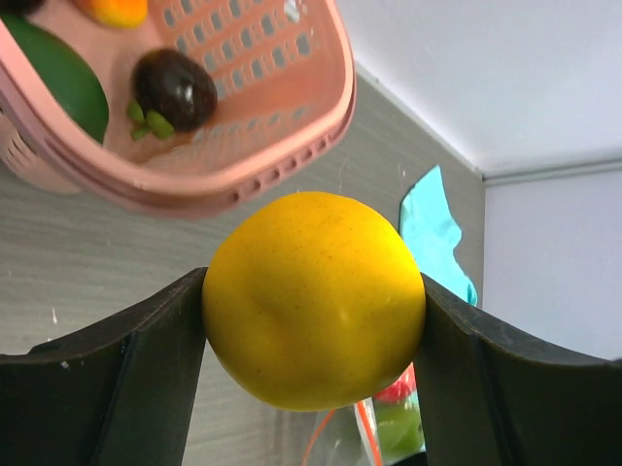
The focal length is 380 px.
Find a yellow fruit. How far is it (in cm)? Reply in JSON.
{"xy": [314, 296], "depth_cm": 10.5}
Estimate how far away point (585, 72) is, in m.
0.554
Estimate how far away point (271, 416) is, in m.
0.407
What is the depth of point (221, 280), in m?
0.116
